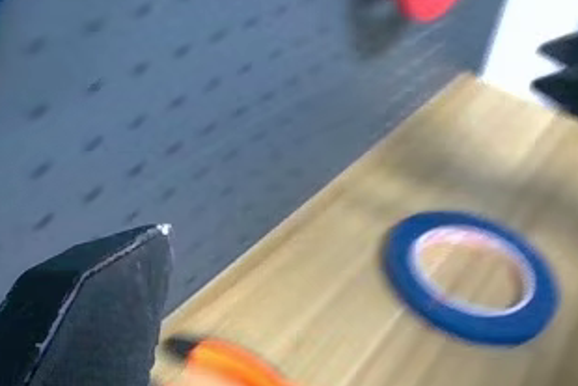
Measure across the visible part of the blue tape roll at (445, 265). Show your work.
Physical size ≈ 11.0 cm
Edges: (386, 239), (552, 314)
Apparent size = √((552 - 386)² + (314 - 239)²) = 182 px
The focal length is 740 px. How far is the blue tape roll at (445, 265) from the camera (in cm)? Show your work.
Distance = focal length · physical size / apparent size = 740 · 11.0 / 182 = 44.7 cm
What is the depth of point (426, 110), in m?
0.619
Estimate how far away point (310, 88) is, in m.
0.421
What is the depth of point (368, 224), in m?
0.478
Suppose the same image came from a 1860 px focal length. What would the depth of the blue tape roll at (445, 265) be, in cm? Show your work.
Distance = focal length · physical size / apparent size = 1860 · 11.0 / 182 = 112.4 cm
